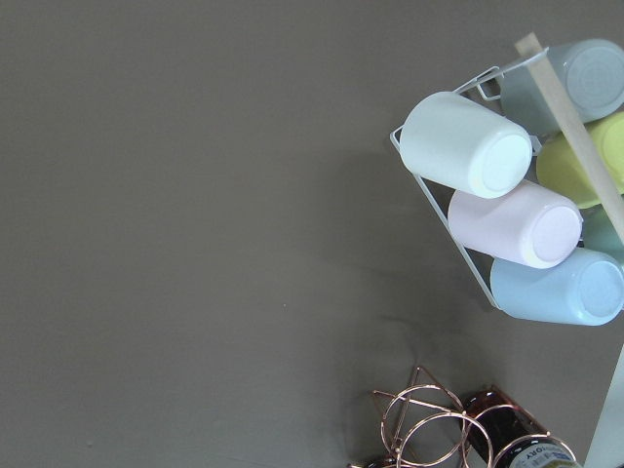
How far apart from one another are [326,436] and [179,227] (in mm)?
272

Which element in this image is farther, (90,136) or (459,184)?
(90,136)

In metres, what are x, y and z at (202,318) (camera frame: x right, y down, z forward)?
(-0.114, 0.085, 0.471)

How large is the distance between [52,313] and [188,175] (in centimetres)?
19.8

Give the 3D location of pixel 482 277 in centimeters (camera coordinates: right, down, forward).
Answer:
(18.0, 4.3, 48.3)

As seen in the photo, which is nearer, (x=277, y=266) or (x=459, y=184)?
(x=459, y=184)

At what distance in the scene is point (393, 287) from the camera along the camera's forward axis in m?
0.482

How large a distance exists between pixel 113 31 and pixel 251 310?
0.309 metres

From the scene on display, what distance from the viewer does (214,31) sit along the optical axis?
17.72 inches

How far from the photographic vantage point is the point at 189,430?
48.0 centimetres

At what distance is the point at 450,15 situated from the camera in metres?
0.462

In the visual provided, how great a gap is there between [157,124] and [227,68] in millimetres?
90

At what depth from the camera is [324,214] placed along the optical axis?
18.55 inches

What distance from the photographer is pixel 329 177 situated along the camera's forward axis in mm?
469

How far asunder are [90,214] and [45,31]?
0.597 ft

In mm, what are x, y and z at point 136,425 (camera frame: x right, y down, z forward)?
(-185, 198, 475)

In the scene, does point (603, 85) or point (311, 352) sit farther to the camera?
point (311, 352)

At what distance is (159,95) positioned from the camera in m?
0.452

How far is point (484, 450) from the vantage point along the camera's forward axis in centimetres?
46.3

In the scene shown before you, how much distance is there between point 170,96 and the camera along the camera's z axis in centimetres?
45.2

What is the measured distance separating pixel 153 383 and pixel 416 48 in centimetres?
44.0
